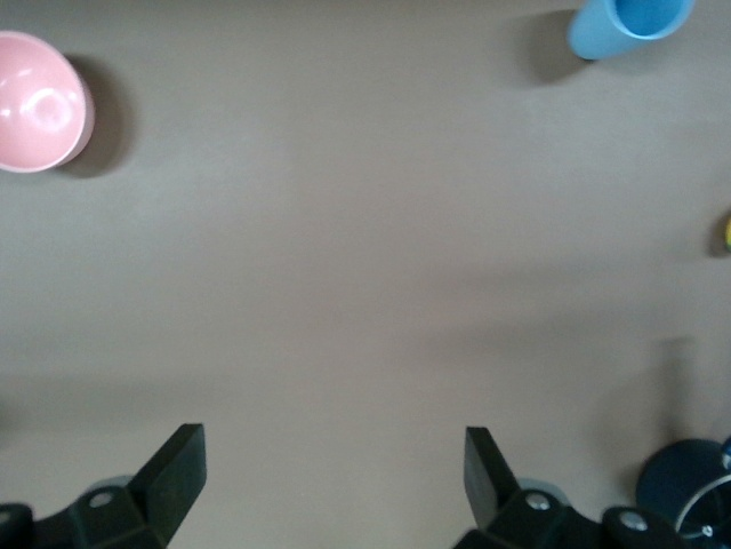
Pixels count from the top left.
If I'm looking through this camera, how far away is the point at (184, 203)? 53 cm
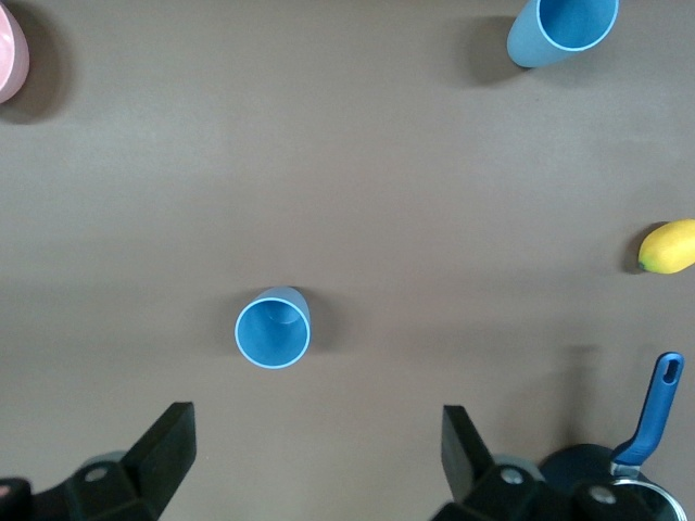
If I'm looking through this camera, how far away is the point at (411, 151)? 52 cm
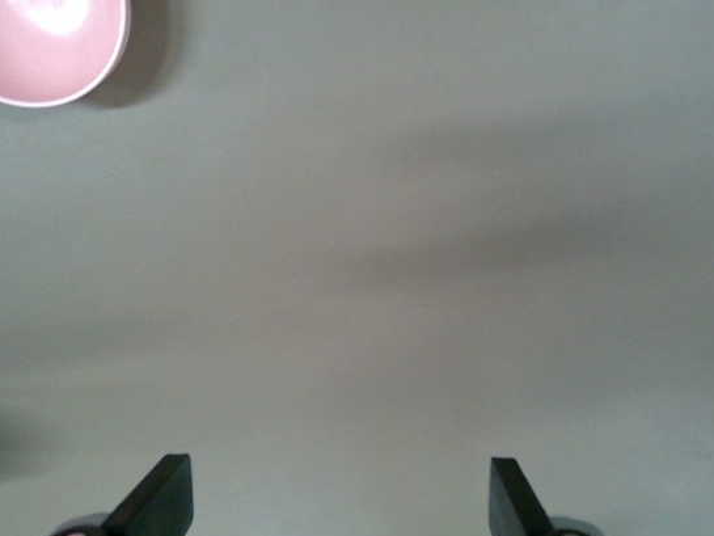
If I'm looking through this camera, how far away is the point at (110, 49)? 36 cm
